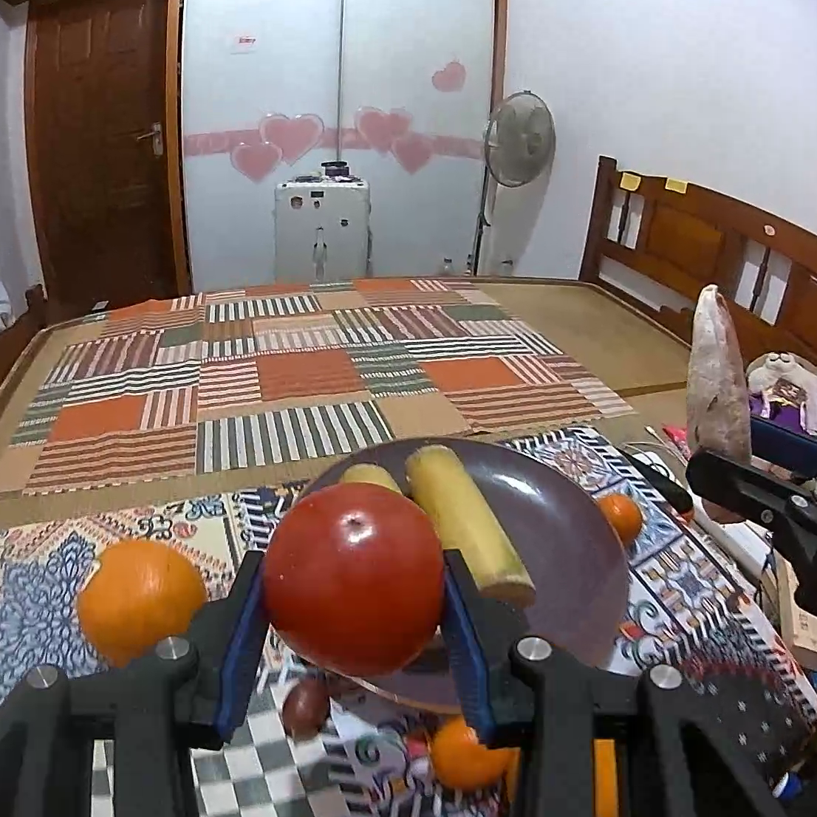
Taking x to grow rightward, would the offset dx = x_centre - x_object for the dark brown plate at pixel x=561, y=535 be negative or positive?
negative

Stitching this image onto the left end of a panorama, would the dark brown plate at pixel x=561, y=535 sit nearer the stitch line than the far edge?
yes

